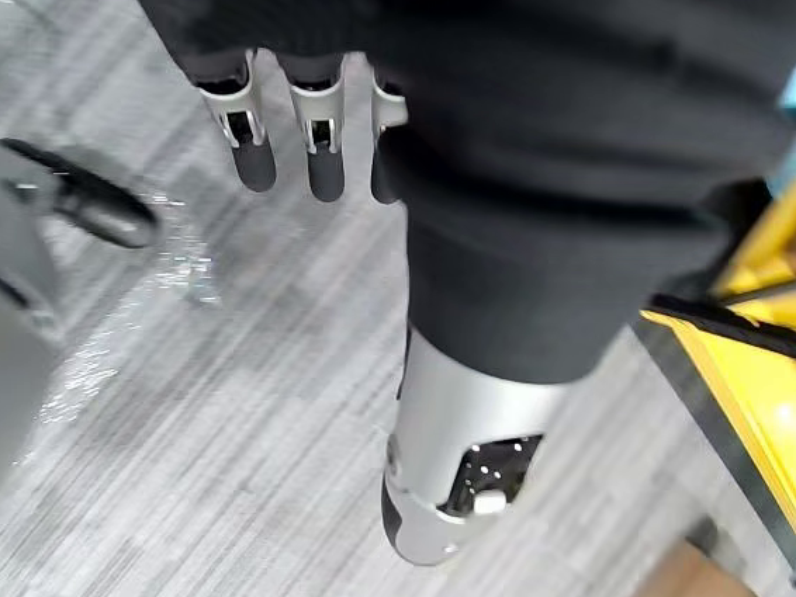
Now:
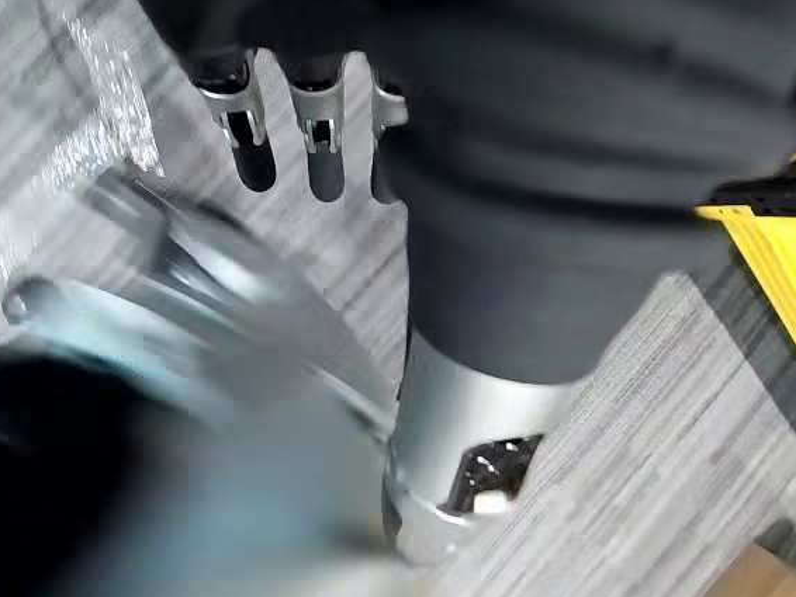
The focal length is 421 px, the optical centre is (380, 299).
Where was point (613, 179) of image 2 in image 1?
on the gripper
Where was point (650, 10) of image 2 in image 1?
on the gripper
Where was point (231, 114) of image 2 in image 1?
on the gripper
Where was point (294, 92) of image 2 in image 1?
on the gripper
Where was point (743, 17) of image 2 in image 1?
on the gripper
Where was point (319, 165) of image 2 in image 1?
on the gripper
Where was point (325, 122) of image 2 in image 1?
on the gripper
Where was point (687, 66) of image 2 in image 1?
on the gripper
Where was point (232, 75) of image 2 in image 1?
on the gripper
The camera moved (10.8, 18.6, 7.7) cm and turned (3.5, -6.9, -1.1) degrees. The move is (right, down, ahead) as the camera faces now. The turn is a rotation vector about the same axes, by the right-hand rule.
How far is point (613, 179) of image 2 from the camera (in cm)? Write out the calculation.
Same point in image 1: it moves with the camera, so can't triangulate
Estimated depth ≈ 6.0 cm
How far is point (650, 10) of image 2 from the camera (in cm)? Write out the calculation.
Same point in image 1: it moves with the camera, so can't triangulate
Estimated depth ≈ 4.9 cm
